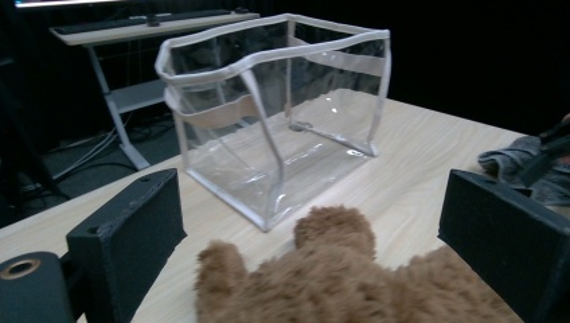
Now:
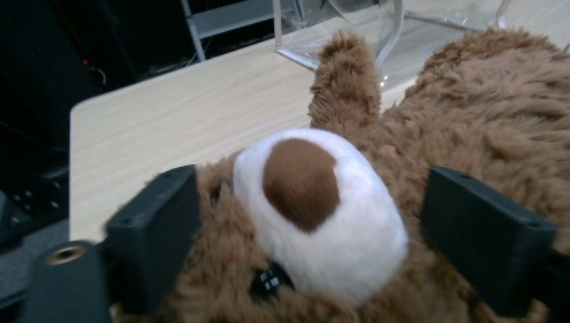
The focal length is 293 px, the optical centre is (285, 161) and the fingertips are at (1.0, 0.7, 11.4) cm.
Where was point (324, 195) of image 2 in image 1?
out of view
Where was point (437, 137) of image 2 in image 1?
out of view
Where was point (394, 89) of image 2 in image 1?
[289, 219]
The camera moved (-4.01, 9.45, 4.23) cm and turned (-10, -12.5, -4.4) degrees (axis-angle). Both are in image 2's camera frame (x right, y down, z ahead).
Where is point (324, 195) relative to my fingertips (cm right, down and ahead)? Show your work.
In image 1: out of view, so can't triangulate
Depth ≈ 8.7 cm
Right of the camera = (x − centre x) × depth ÷ focal length = (324 − 285) × 8.7 ÷ 293 = 1.2 cm
Down from the camera = (y − centre y) × depth ÷ focal length = (195 − 161) × 8.7 ÷ 293 = 1.0 cm
Offset = (right, down, depth) − fingertips = (1.2, 1.0, 8.7) − (1.0, 0.7, 11.4) = (0.2, 0.3, -2.7) cm
If I closed now, would that point be between the fingertips? maybe
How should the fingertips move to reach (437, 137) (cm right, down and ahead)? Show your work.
In image 1: out of view, so can't triangulate
Depth ≈ 12.8 cm
Right of the camera = (x − centre x) × depth ÷ focal length = (437 − 285) × 12.8 ÷ 293 = 6.6 cm
Down from the camera = (y − centre y) × depth ÷ focal length = (137 − 161) × 12.8 ÷ 293 = -1.0 cm
Offset = (right, down, depth) − fingertips = (6.6, -1.0, 12.8) − (1.0, 0.7, 11.4) = (5.6, -1.7, 1.4) cm
If I closed now, would that point be between the fingertips? no
